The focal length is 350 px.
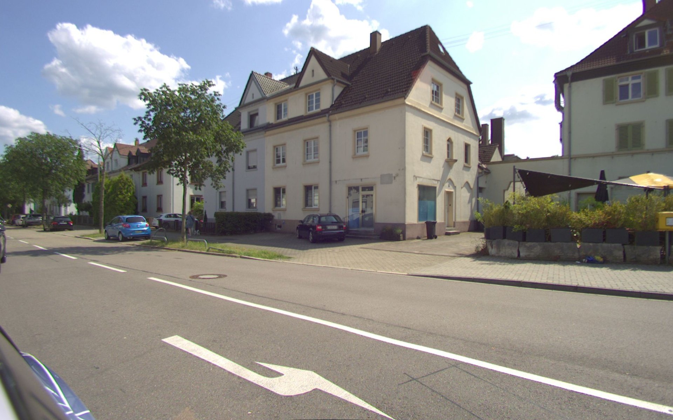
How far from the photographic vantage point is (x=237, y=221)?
23.2 meters

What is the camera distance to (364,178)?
19.7 m

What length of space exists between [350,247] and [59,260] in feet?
35.1

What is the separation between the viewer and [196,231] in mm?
24799

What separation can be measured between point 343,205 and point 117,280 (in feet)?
46.9

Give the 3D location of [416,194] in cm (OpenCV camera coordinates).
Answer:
(462, -78, 1888)

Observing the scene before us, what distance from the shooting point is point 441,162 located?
21140 millimetres

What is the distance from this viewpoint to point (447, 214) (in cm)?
2240

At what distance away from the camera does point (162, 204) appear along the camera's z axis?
127 feet

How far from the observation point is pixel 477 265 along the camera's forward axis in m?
10.2

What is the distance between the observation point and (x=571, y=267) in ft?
30.4

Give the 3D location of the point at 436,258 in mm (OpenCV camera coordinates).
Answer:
(3634, 1669, 12029)

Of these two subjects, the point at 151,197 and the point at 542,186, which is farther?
the point at 542,186

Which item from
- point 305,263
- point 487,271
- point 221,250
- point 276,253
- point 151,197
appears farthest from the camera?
point 151,197

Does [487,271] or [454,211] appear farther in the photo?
[454,211]

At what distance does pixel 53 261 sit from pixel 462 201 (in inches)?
858

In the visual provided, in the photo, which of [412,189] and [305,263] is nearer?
[305,263]

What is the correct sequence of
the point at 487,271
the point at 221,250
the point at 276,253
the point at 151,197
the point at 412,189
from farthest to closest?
1. the point at 151,197
2. the point at 412,189
3. the point at 221,250
4. the point at 276,253
5. the point at 487,271

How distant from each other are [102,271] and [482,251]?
12.3m

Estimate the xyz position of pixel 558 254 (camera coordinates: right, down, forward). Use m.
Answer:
(6.86, 1.35, 10.57)

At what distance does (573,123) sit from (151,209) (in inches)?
1621

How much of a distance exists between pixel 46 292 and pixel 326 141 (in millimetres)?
16862

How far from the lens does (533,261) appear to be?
1048 centimetres
